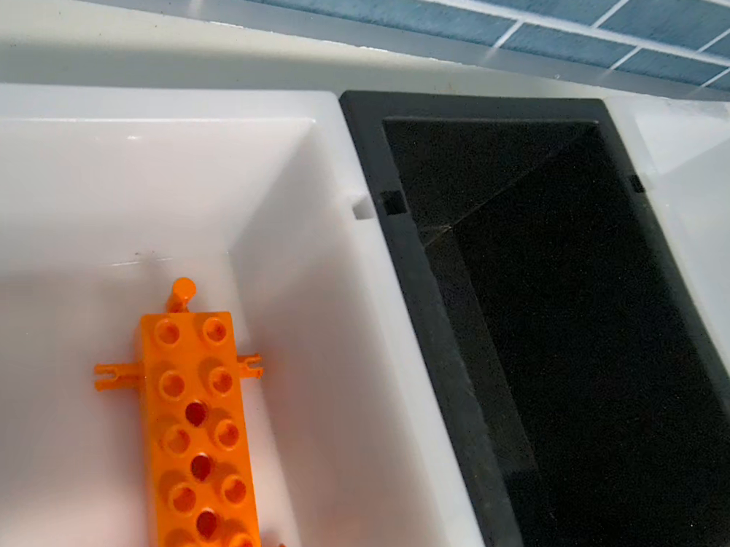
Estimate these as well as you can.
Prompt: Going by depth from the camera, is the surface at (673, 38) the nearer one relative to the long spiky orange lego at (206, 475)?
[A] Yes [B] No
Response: B

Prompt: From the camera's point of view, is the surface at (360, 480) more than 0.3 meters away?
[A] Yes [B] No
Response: B

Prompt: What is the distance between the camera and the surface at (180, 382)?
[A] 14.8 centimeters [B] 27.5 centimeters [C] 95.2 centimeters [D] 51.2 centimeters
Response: A

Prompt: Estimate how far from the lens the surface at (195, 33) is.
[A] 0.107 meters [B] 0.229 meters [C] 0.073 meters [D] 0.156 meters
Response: B

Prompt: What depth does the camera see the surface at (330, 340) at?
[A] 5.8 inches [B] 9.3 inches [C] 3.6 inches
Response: A

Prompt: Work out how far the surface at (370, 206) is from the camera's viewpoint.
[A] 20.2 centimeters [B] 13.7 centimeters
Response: B

